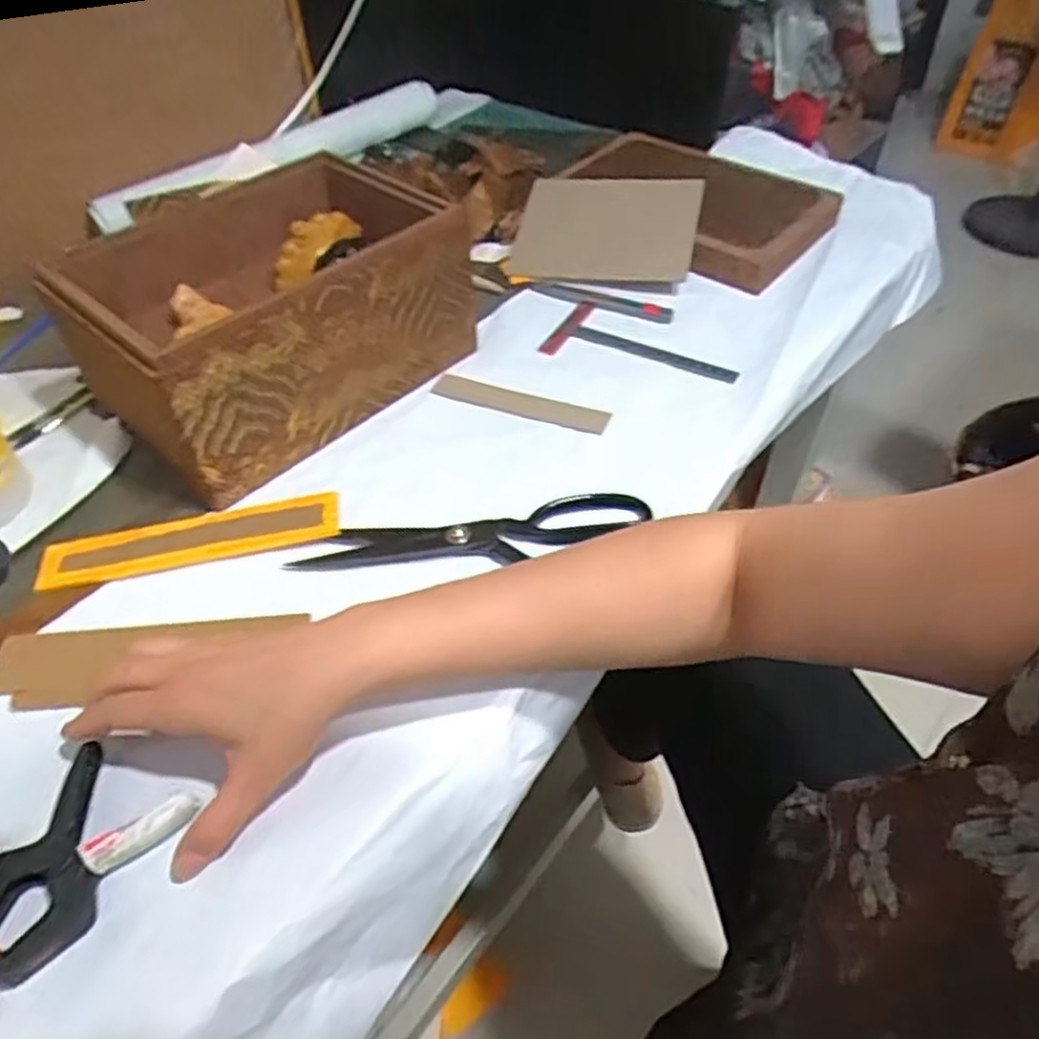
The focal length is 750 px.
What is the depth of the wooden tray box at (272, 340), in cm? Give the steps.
Endpoints: (101, 402), (465, 212)
True span ≈ 33.3 cm
Apparent span = √((465 − 101)² + (402 − 212)²) = 411 px
Depth = focal length × true span / apparent span = 750 × 33.3 / 411 = 60.8 cm
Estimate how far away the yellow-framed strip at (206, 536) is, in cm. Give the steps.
Endpoints: (38, 570), (340, 513)
True span ≈ 21.3 cm
Apparent span = √((340 − 38)² + (570 − 513)²) = 307 px
Depth = focal length × true span / apparent span = 750 × 21.3 / 307 = 52.0 cm
